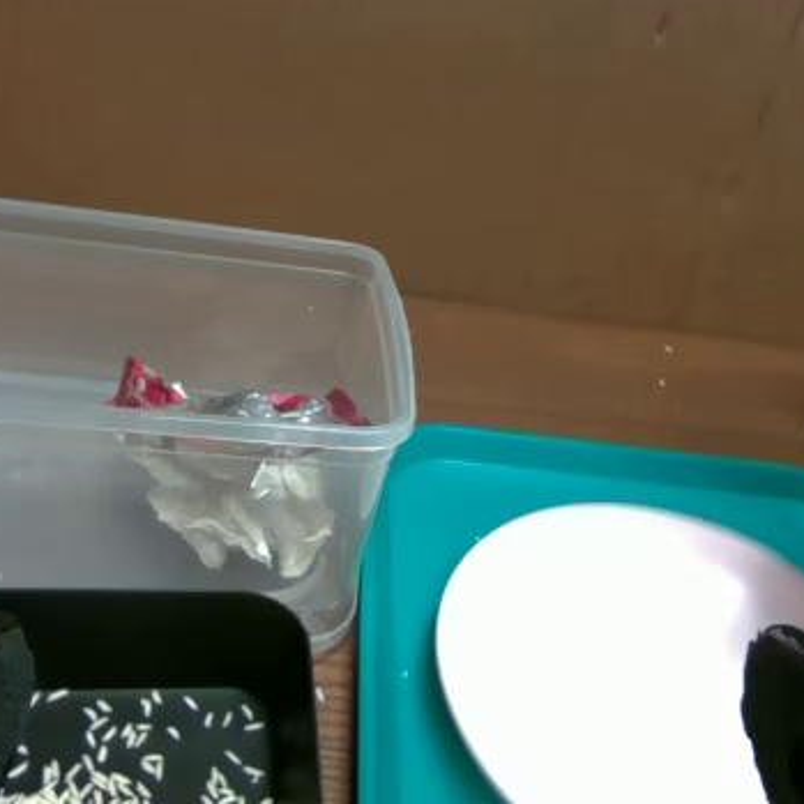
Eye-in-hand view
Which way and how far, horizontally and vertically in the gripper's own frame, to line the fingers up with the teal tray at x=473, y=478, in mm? right by 45 mm / down by 152 mm
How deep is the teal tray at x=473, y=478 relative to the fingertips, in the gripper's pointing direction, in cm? 28.0 cm
